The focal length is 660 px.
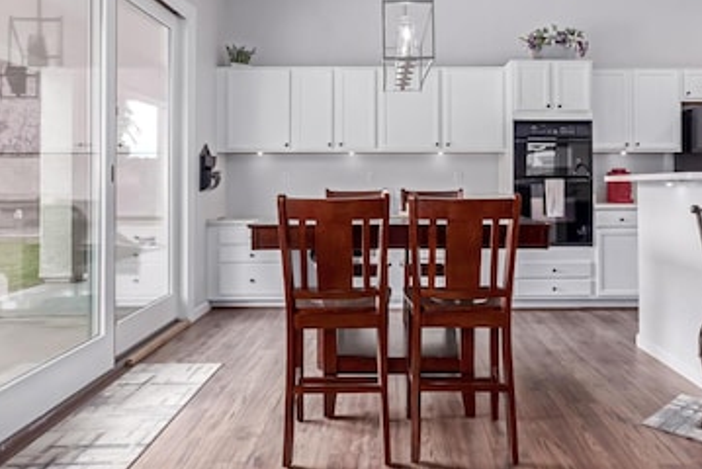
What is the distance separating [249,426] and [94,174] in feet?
5.46

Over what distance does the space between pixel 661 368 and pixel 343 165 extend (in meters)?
3.33

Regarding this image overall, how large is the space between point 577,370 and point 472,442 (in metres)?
1.30

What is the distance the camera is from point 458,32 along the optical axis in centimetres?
611

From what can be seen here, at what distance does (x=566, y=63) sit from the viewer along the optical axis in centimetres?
551

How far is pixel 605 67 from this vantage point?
600cm

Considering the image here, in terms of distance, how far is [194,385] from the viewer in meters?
3.73

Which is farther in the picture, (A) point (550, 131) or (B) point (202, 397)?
(A) point (550, 131)

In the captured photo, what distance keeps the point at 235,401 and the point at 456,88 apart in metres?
3.51

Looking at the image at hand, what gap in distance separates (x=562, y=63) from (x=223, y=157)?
10.4 ft

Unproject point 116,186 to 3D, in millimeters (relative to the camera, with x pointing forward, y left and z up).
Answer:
(4022, 1402, 301)

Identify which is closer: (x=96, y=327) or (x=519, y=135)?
(x=96, y=327)

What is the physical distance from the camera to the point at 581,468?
2.61 meters

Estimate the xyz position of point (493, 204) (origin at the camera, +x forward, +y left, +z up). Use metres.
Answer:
(2.59, -0.57, 0.13)

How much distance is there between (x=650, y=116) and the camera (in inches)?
224

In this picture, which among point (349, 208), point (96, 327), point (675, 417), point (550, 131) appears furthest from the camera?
point (550, 131)

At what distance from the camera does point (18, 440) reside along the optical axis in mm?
2980

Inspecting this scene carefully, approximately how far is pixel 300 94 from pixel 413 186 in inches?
53.6

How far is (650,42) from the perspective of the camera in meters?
6.00

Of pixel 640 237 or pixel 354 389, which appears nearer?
pixel 354 389

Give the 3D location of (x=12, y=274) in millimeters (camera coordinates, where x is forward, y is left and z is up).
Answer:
(3030, 1489, -164)

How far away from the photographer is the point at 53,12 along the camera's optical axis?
3.17m

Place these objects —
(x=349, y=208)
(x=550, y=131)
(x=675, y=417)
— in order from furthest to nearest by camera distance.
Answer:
(x=550, y=131) > (x=675, y=417) > (x=349, y=208)
